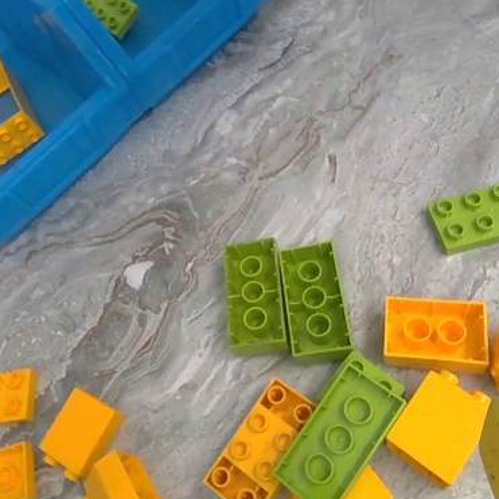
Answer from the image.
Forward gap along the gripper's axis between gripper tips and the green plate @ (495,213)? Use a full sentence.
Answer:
Along the gripper's pointing direction, the green plate @ (495,213) lies ahead of the fingertips by 21 centimetres.
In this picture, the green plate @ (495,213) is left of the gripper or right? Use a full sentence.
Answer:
Aligning the TCP with the green plate @ (495,213) requires a shift to the right.
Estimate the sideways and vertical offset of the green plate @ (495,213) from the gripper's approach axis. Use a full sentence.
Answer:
In the gripper's frame, pointing the fingers straight at the green plate @ (495,213) calls for a shift of 16 centimetres to the right and 5 centimetres down.
